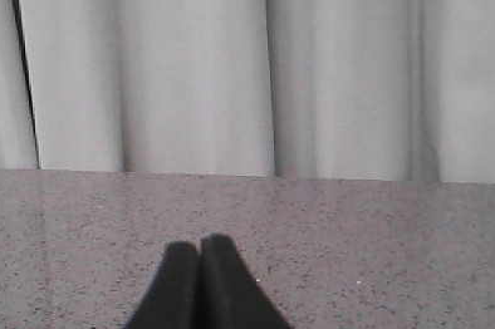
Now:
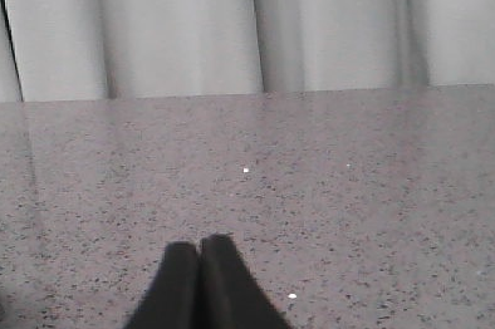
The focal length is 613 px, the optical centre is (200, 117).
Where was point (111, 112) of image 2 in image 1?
[124, 185]
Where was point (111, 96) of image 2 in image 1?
[125, 169]
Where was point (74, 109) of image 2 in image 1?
[89, 183]
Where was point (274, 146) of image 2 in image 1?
[285, 247]
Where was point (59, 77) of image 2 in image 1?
[76, 148]
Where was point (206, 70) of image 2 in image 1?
[220, 152]
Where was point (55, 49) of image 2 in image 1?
[74, 122]
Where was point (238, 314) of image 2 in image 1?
on the gripper
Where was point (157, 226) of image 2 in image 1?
out of view
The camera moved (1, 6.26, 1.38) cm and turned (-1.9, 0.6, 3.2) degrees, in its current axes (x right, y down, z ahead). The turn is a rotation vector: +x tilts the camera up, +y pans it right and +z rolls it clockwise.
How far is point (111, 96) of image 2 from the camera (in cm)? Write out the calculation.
Match in image 1: (125, 169)
Lens distortion: small
Without the rotation = (125, 169) rotated by (1.9, -0.6, -3.2) degrees = (121, 153)
Shift in y = 153 − 96 = 57 px
Pixels from centre = 153 − 117 = 36 px
Depth = (focal length × move down − pixels from centre × move ahead) / shift = (613 × 6.26 − 36 × 1.38) / 57 = (3837.38 − 49.68) / 57 = 3787.7 / 57 = 66.5 cm
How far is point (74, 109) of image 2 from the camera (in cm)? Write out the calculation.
Match in image 1: (89, 183)
Lens distortion: small
Without the rotation = (89, 183) rotated by (1.9, -0.6, -3.2) degrees = (86, 169)
Shift in y = 169 − 109 = 60 px
Pixels from centre = 169 − 117 = 52 px
Depth = (focal length × move down − pixels from centre × move ahead) / shift = (613 × 6.26 − 52 × 1.38) / 60 = (3837.38 − 71.76) / 60 = 3765.62 / 60 = 62.8 cm
